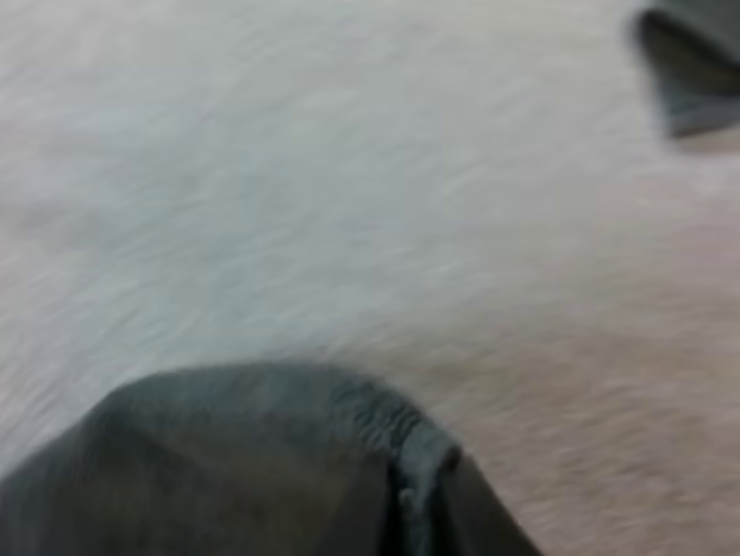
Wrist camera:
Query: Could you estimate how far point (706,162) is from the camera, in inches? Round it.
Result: Roughly 14 inches
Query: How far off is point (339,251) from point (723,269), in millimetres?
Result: Roughly 181 millimetres
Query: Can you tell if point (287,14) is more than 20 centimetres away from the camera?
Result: Yes
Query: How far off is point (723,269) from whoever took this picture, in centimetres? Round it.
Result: Roughly 34 centimetres
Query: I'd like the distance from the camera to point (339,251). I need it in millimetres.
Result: Roughly 362 millimetres
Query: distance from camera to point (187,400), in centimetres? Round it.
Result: Roughly 32 centimetres
